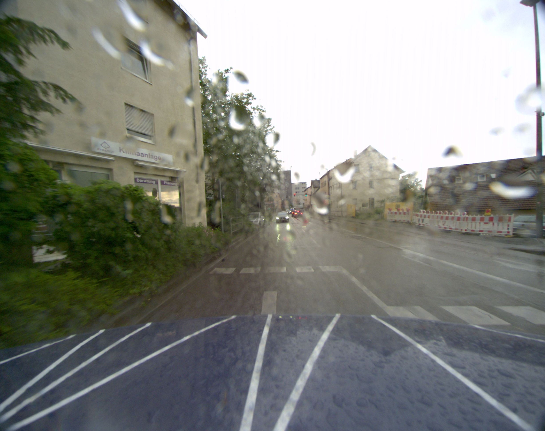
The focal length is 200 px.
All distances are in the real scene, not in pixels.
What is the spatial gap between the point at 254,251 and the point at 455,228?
1467cm

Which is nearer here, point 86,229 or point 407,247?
point 86,229

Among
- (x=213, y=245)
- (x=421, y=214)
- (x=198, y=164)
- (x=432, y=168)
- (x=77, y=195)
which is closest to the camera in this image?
(x=77, y=195)

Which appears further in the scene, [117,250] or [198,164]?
[198,164]

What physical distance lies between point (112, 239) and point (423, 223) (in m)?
20.4

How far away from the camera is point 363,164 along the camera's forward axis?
33.7 meters

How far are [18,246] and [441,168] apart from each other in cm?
5180

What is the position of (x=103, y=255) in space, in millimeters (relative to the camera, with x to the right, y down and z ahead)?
(-2900, 689, 3437)

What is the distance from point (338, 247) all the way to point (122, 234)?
803 cm

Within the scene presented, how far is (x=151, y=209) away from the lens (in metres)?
4.13

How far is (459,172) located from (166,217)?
49.5 metres

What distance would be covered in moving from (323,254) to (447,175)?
43.5m

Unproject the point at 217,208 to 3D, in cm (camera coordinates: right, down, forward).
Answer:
(-435, -53, 1572)

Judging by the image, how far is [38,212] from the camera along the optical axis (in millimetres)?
3141

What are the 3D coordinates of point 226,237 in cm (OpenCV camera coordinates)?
(-192, 92, 830)

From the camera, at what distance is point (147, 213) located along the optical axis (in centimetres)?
399

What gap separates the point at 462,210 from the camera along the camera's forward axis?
893 inches

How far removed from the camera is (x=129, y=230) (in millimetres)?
3659

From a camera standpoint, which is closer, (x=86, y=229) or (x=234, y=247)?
(x=86, y=229)

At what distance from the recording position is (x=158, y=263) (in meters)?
4.35

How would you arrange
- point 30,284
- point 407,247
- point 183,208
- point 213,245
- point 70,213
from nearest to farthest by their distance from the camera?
point 30,284, point 70,213, point 213,245, point 183,208, point 407,247

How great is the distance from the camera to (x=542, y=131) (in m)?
8.35

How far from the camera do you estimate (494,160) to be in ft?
117
